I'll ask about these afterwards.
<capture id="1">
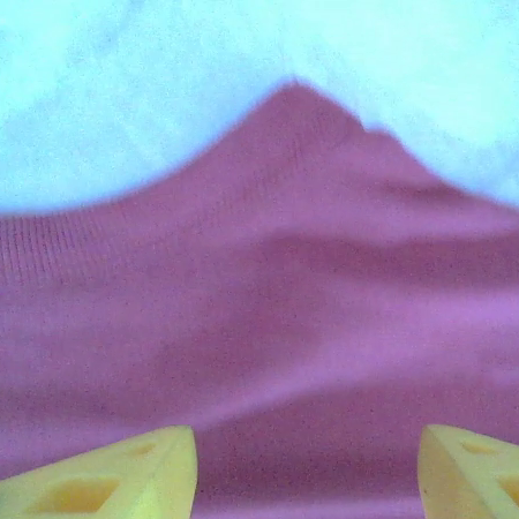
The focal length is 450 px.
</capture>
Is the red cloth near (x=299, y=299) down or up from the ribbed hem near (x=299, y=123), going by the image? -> down
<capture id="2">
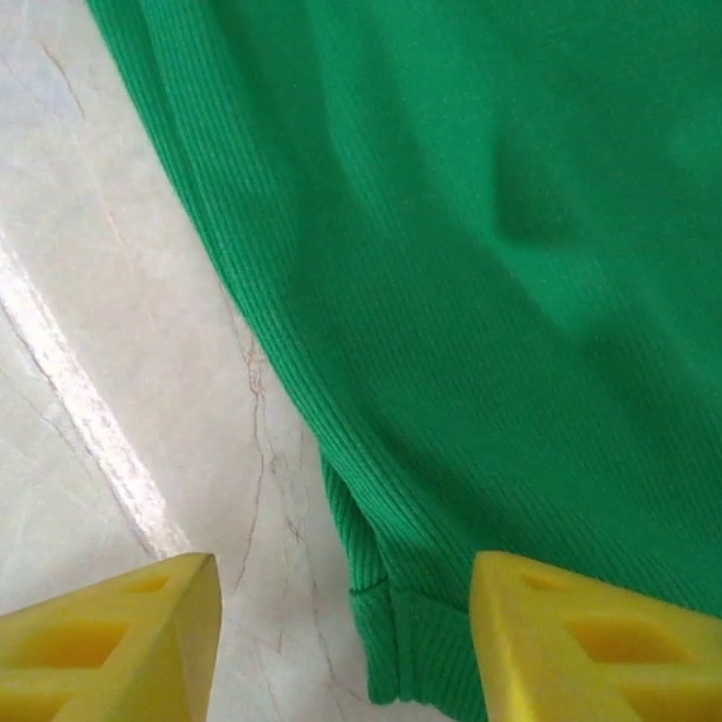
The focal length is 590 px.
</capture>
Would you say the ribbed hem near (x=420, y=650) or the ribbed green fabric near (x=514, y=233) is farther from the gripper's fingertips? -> ribbed green fabric
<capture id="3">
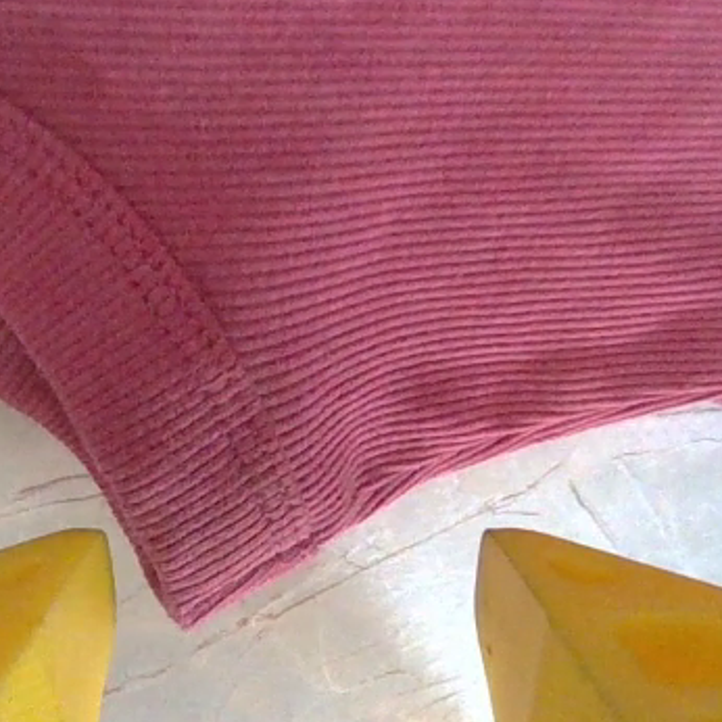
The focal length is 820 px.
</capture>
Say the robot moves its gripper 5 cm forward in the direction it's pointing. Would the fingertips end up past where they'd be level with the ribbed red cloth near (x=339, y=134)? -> yes
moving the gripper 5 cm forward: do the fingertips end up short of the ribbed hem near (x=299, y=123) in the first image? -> yes
